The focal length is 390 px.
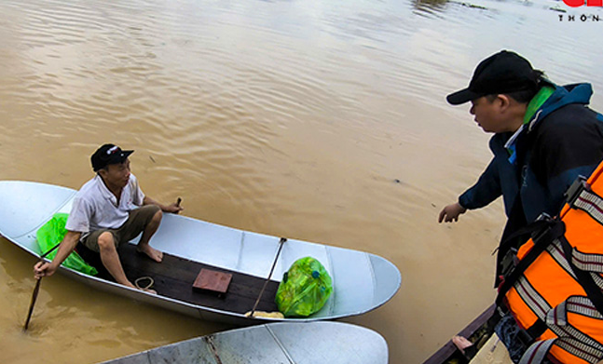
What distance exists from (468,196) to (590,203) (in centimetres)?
200

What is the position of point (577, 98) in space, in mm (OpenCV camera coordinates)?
(1276, -380, 1885)

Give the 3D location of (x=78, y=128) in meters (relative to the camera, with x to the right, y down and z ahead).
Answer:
(-3.92, -0.91, 6.91)

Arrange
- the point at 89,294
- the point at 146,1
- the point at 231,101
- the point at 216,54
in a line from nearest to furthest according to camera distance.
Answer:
the point at 89,294
the point at 231,101
the point at 216,54
the point at 146,1

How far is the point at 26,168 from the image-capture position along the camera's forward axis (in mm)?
5800

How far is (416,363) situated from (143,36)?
1173 centimetres

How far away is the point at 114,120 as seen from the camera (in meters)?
7.39

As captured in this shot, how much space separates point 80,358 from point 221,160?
13.2ft

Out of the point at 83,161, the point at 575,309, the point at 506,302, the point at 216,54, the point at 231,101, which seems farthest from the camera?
the point at 216,54

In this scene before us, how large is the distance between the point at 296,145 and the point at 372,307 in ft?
15.5

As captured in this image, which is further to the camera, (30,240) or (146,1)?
(146,1)

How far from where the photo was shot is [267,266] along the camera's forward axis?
14.6 ft

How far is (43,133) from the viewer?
21.7 ft

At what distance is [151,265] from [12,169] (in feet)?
10.4

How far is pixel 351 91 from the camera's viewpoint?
36.0 ft

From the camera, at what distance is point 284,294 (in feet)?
12.3

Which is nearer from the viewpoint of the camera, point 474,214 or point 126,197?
point 126,197

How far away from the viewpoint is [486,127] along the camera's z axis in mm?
2297

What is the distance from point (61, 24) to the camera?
452 inches

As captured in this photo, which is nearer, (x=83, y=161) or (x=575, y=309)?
(x=575, y=309)

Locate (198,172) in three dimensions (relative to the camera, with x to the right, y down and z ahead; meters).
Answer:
(-1.70, -0.13, 6.49)

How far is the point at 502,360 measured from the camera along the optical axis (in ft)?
5.51

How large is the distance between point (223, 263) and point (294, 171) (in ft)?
9.58
